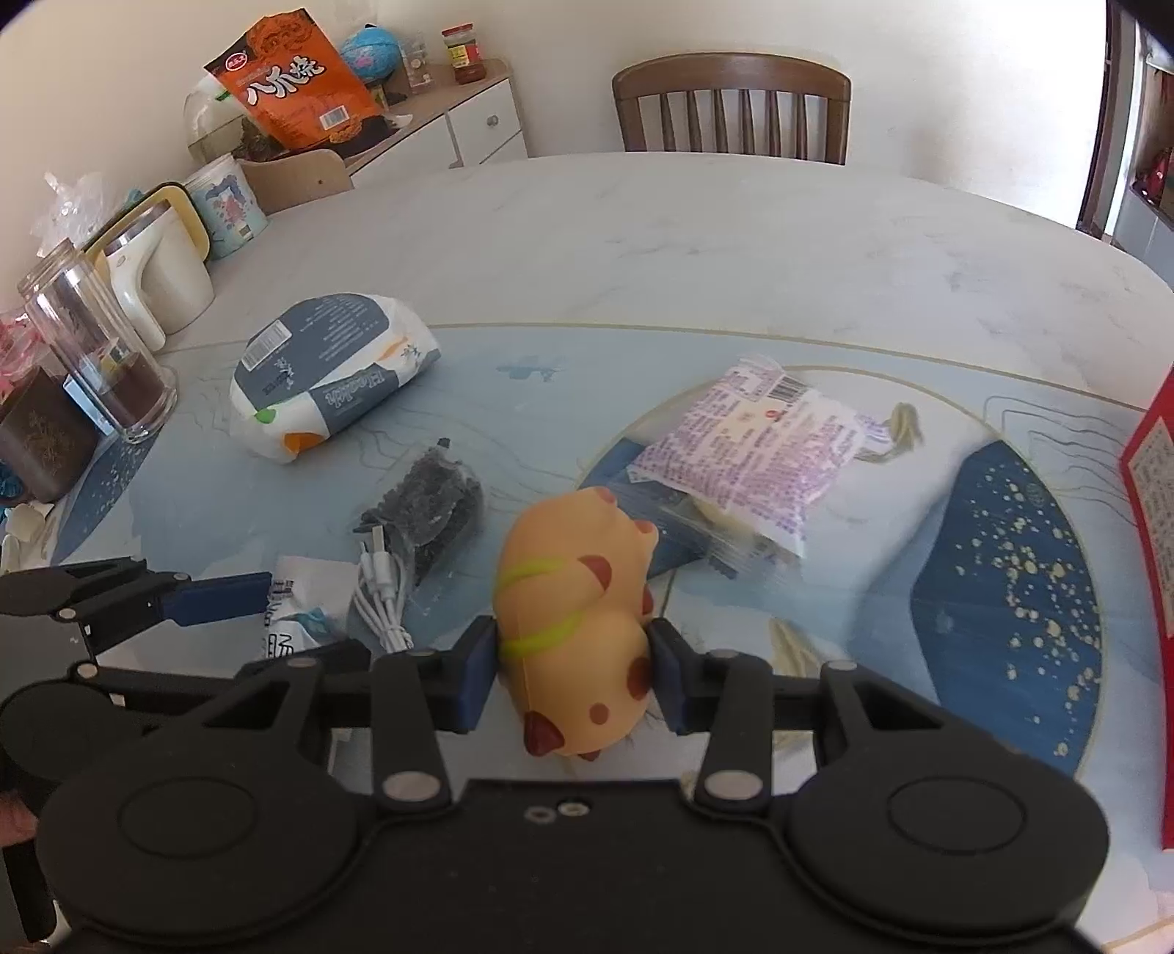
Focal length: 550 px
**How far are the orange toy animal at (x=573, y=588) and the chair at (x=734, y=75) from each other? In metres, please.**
1.061m

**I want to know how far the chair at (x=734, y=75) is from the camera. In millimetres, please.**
752mm

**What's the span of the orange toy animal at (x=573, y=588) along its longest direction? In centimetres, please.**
6.9cm

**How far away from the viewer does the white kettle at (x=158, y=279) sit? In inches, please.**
15.9in

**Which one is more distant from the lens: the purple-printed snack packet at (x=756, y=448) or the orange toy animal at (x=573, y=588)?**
the purple-printed snack packet

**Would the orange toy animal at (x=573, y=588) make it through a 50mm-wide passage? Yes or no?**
yes

